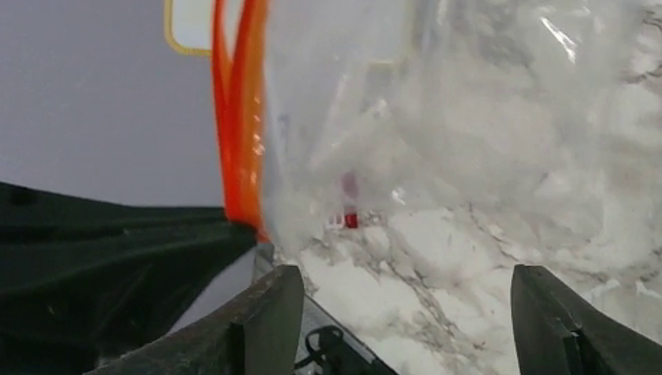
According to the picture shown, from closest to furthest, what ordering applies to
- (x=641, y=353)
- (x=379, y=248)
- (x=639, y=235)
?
(x=641, y=353) < (x=639, y=235) < (x=379, y=248)

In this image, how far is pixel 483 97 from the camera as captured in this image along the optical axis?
1.458 feet

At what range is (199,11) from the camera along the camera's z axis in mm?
524

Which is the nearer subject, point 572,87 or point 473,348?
point 572,87

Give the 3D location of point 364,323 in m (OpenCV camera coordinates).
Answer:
(0.034, 0.134, 0.593)

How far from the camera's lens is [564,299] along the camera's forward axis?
0.354 feet

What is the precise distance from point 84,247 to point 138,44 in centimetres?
49.0

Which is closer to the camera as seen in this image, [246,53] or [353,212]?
[246,53]

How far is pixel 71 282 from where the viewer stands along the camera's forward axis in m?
0.225

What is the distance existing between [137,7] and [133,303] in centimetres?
48.8

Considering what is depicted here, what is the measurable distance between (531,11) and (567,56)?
0.047 metres

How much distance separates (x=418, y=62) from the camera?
51.1 cm

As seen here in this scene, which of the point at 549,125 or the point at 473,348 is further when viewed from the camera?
the point at 473,348

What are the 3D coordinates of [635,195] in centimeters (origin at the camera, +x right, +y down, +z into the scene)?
(18.1, 0.5, 33.3)

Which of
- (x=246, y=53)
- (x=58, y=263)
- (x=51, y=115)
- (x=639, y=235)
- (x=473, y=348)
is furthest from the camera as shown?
(x=51, y=115)

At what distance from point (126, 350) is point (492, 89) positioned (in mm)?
304

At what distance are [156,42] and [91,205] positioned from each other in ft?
1.581

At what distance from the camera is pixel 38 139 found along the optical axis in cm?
65.3

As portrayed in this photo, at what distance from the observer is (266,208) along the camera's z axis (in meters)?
0.223

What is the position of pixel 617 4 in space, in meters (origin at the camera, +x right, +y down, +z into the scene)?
(0.173, -0.112, 0.343)

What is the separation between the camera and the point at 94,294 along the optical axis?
0.237 m

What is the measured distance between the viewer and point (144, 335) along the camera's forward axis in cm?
25.9
